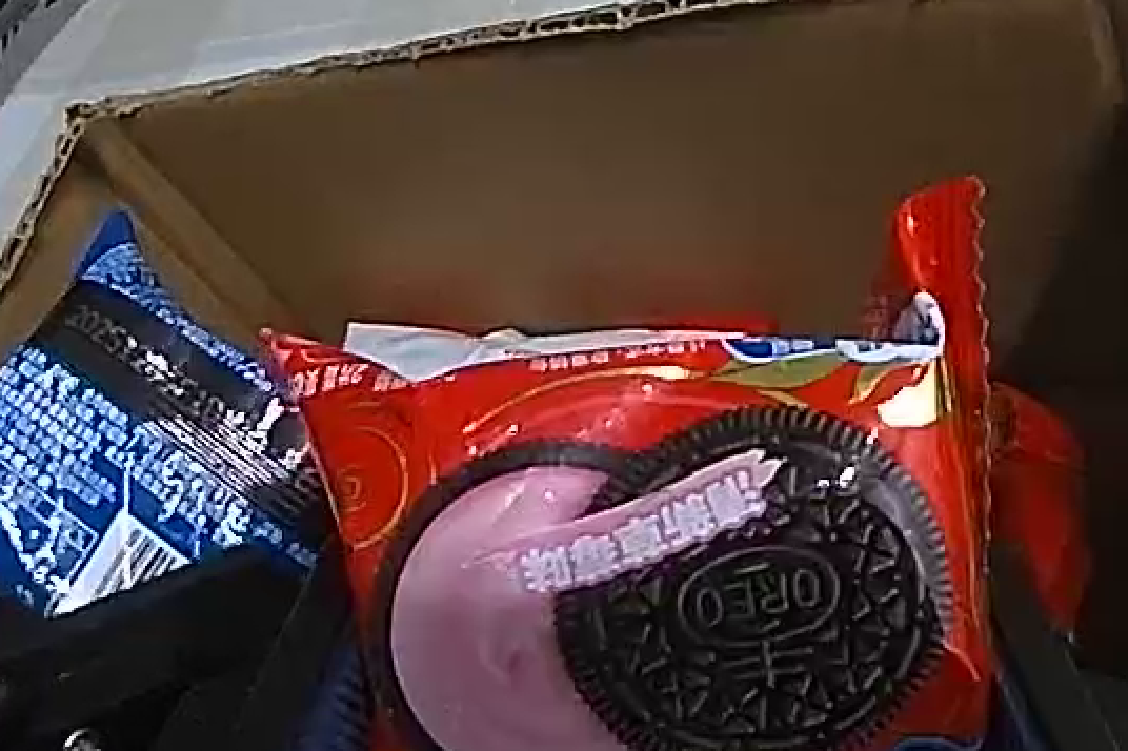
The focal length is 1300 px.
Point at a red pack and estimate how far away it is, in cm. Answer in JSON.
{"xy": [661, 585], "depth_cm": 9.7}
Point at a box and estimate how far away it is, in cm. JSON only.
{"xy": [718, 158], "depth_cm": 21.5}
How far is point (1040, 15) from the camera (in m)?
0.174
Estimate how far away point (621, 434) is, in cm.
10.1
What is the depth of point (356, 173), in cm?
24.1
